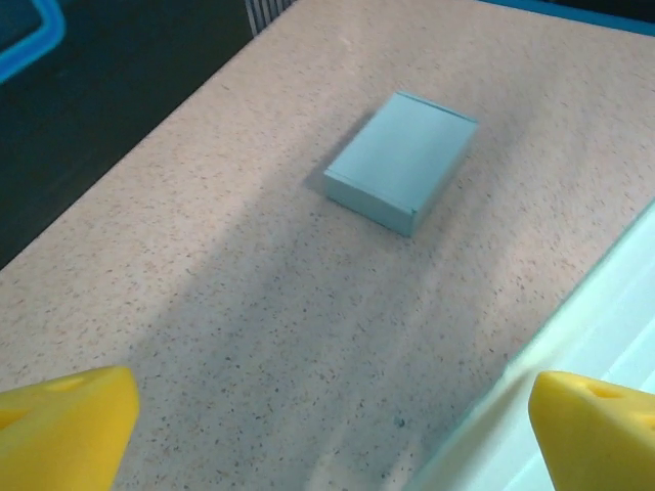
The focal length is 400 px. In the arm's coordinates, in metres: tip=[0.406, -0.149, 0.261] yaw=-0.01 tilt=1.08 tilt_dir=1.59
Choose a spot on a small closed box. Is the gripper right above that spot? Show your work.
Small closed box: at (401, 165)
Going straight down, the gripper lands at: (353, 478)
Offset right in the image ≈ 0.057 m
Offset up in the image ≈ 0.273 m
Image right, in the arm's axes = (cos(yaw), sin(yaw)) = (cos(-0.01), sin(-0.01)) = (1.000, -0.010)
Image up, in the arm's axes = (-sin(yaw), cos(yaw)) = (0.010, 1.000)
Move = offset right × image right + offset up × image up = 0.057 × (1.000, -0.010) + 0.273 × (0.010, 1.000) = (0.060, 0.272) m
Target = tip + move = (0.406, -0.149) + (0.060, 0.272) = (0.466, 0.123) m
Length of the move = √(0.060² + 0.272²) = 0.279 m
Lined up (within 0.02 m)? 0.279 ≥ 0.02, so no
